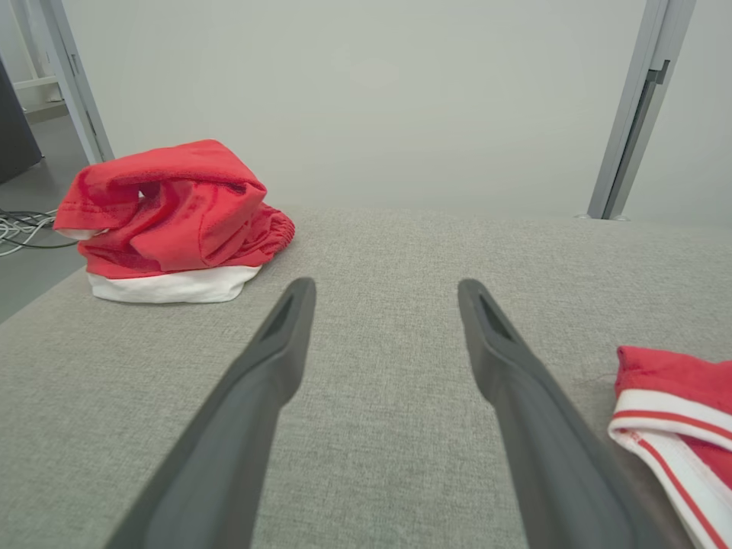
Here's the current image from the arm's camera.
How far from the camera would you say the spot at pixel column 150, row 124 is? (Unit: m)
About 0.768m.

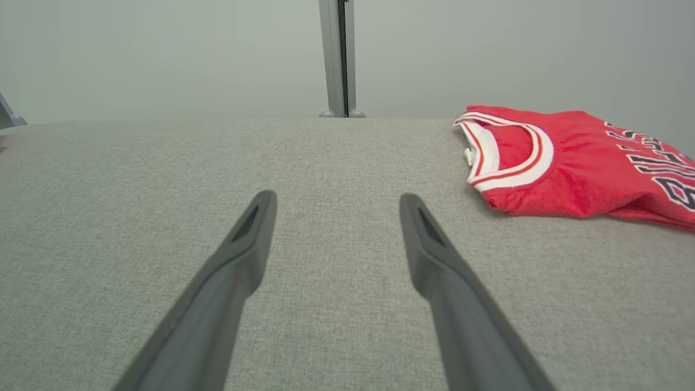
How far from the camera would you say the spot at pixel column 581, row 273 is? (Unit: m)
About 0.217m.

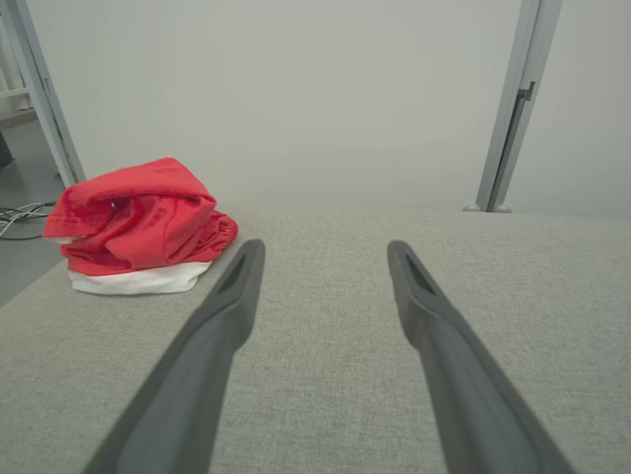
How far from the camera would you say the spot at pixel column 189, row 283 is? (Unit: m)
About 0.306m.

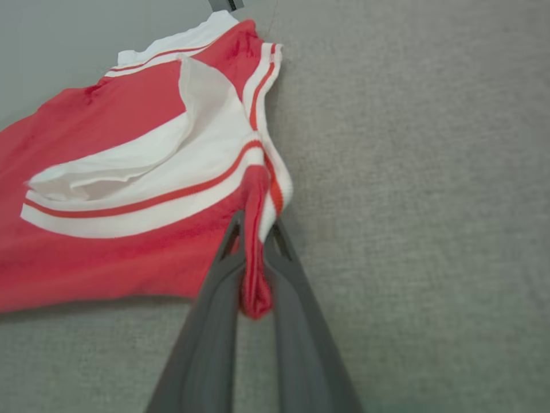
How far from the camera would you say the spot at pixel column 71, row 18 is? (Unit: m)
About 0.568m.

